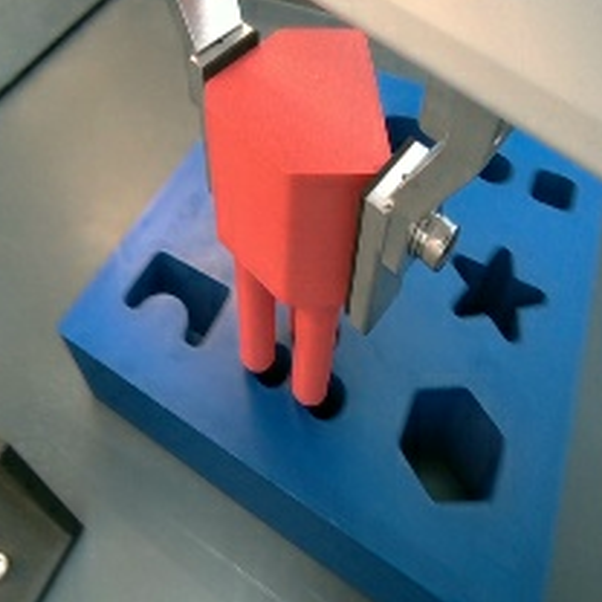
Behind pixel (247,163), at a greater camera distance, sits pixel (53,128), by 10.4 inches.
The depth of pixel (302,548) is 8.4 inches.
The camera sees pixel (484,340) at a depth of 8.5 inches.
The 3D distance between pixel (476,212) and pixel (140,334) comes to 7.3 inches.
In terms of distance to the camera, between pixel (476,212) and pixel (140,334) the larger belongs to pixel (476,212).
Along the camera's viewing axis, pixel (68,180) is 13.9 inches out.
